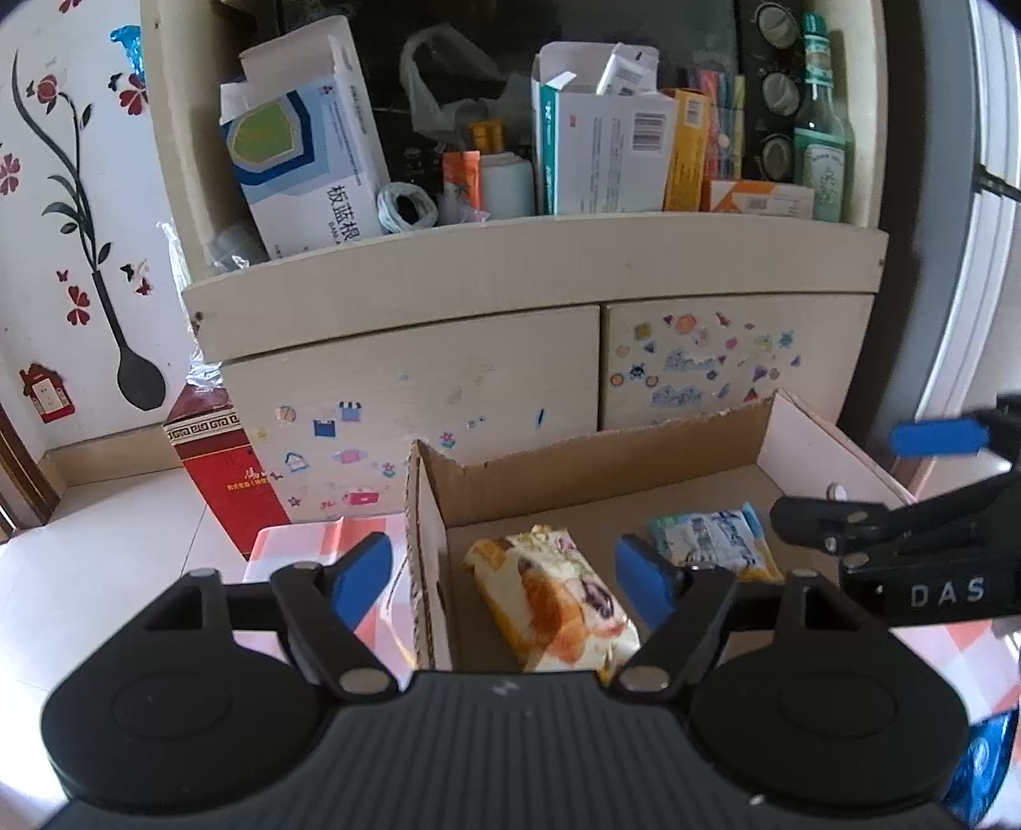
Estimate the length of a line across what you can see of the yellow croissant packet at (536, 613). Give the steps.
Real size ≈ 6.0 cm
Endpoints: (502, 635), (598, 575)
Apparent size = √((598 − 502)² + (635 − 575)²) = 113 px
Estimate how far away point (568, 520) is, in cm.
34.0
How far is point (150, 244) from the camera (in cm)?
62.0
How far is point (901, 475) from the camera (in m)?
0.372
